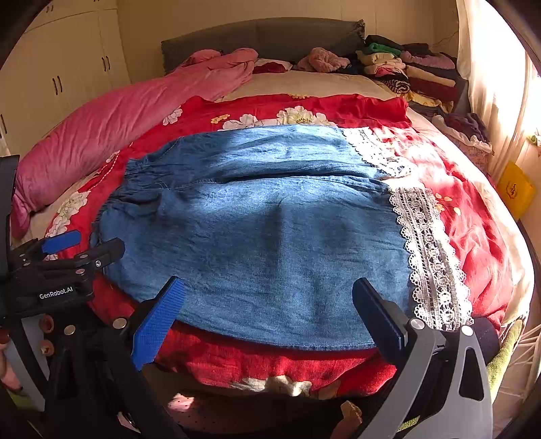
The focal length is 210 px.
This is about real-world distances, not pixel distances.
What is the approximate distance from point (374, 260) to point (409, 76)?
1856mm

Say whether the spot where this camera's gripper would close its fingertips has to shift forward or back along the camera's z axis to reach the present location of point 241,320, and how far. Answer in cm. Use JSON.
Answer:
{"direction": "forward", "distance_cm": 4.6}

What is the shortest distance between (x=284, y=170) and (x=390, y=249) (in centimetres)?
17.1

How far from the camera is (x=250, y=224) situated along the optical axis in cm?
23.5

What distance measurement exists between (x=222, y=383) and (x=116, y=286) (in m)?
0.18

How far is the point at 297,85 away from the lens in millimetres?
899

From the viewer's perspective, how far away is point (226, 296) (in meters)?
0.19

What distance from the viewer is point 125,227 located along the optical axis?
0.806ft

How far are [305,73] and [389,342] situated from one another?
1.74 metres

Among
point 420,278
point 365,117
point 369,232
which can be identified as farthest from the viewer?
point 365,117

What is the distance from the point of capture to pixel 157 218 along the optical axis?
0.822ft

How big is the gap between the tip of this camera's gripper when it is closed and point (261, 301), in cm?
6.6

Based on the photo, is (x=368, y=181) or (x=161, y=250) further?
(x=368, y=181)

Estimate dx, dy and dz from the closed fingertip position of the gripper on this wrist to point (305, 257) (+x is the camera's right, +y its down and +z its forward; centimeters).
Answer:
(3.6, -0.2, 7.4)

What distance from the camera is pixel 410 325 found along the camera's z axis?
61 millimetres

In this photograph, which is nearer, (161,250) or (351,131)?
(161,250)

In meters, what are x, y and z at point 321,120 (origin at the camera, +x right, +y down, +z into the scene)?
(0.135, -0.260, 0.469)

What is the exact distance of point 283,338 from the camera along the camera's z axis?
163mm

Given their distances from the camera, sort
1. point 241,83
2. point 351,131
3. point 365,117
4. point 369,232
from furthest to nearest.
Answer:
point 241,83, point 365,117, point 351,131, point 369,232

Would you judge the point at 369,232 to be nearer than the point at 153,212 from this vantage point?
Yes

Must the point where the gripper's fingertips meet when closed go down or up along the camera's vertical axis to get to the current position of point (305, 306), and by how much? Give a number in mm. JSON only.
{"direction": "down", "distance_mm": 40}

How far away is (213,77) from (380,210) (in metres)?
0.99

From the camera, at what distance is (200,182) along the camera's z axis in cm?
28.4

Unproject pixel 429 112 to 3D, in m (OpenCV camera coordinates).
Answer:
(1.316, -0.900, 1.126)

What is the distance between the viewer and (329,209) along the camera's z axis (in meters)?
0.24

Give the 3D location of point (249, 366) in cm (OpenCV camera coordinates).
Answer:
(-1.9, 14.6, 17.3)

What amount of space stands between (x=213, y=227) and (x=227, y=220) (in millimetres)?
18
